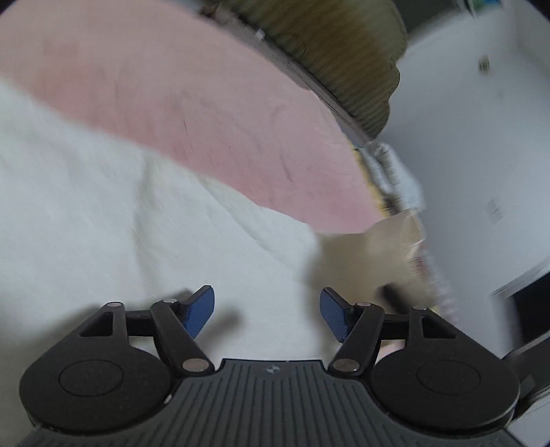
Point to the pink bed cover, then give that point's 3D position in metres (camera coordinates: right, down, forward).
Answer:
(193, 103), at (-0.096, -0.156, 0.275)

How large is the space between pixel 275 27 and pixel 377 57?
827 mm

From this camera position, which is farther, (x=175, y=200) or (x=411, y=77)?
(x=411, y=77)

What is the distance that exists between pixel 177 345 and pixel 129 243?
11.1 centimetres

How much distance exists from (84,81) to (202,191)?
0.538 ft

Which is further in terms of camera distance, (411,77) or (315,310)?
(411,77)

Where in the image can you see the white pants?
(120, 220)

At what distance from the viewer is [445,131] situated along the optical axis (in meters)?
1.76

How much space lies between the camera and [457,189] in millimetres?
1676

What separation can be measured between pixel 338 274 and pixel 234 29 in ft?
3.54

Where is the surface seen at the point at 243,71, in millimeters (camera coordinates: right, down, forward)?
(-59, -337, 460)

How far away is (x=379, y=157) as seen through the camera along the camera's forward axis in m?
1.03

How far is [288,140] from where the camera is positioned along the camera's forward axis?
441 mm

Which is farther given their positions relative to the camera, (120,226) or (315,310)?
(315,310)

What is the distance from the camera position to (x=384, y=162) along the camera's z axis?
1.02 m

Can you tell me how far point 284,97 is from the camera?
0.57 metres

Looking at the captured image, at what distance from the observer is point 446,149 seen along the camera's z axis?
1.76m

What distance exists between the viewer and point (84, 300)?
0.11 meters

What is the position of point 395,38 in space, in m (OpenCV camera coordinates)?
(0.889, -1.382, 1.281)
